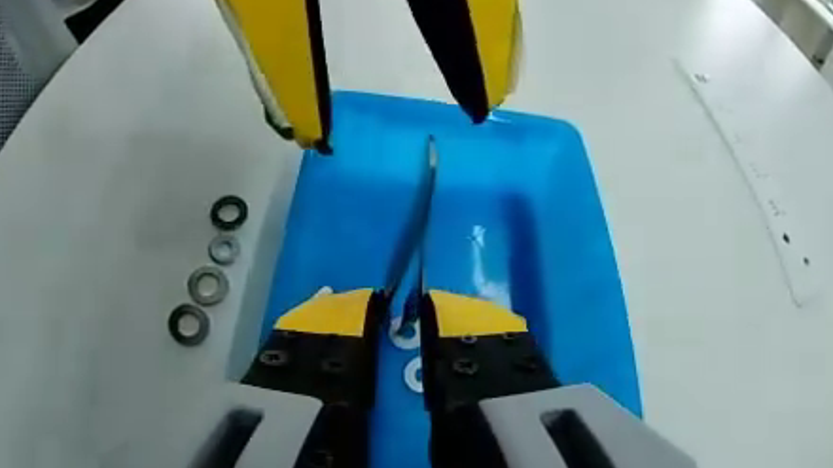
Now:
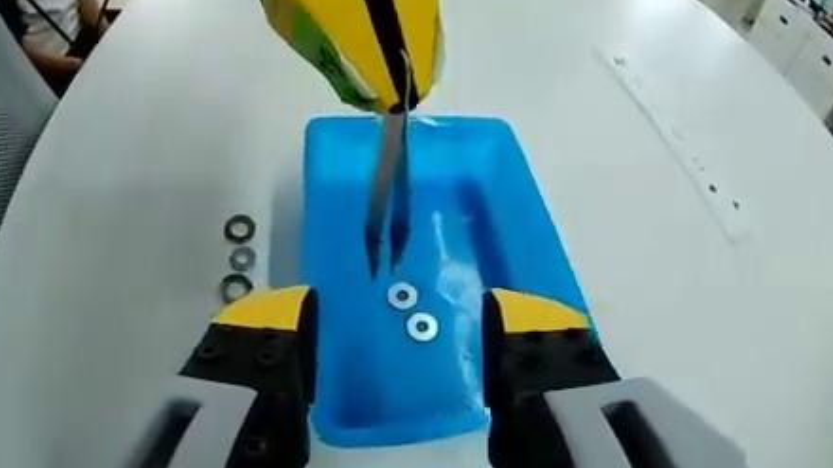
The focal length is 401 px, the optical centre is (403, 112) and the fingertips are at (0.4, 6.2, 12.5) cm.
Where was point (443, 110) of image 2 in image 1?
[508, 105]
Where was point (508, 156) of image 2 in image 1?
[571, 167]
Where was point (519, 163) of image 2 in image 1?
[584, 177]
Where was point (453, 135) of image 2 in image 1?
[511, 135]
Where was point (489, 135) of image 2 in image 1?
[553, 140]
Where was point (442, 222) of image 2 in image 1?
[482, 238]
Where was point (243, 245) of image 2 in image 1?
[228, 234]
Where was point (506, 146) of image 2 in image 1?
[571, 155]
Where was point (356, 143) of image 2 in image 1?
[389, 130]
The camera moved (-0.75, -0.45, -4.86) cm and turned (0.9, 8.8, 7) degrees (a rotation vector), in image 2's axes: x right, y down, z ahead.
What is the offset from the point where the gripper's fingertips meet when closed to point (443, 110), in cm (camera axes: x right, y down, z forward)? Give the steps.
Match in image 1: (508, 105)
Lens distortion: small
Corrected for the turn = (508, 105) rotated by (-0.9, -8.8, -7) degrees = (443, 103)
Parallax in y = 103 - 110 = -7 px, too small to triangulate
Depth by eye ~ 32.6 cm
Right of the camera = (x - centre x) * depth / focal length = (443 - 403) * 32.6 / 401 = 3.3 cm
Down from the camera = (y - centre y) * depth / focal length = (110 - 112) * 32.6 / 401 = -0.2 cm
Offset = (right, down, depth) - fingertips = (3.3, -0.2, 32.6) - (0.4, 6.2, 12.5) = (2.9, -6.4, 20.1) cm
Would the fingertips close on that exact spot? no
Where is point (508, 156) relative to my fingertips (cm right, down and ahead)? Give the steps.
Match in image 1: (571, 167)
Lens distortion: small
Corrected for the turn = (571, 167) rotated by (-0.9, -8.8, -7) degrees = (508, 154)
Parallax in y = 154 - 156 = -2 px, too small to triangulate
Depth by eye ~ 23.2 cm
Right of the camera = (x - centre x) * depth / focal length = (508 - 403) * 23.2 / 401 = 6.1 cm
Down from the camera = (y - centre y) * depth / focal length = (156 - 112) * 23.2 / 401 = 2.5 cm
Offset = (right, down, depth) - fingertips = (6.1, 2.5, 23.2) - (0.4, 6.2, 12.5) = (5.7, -3.7, 10.7) cm
Would the fingertips close on that exact spot? no
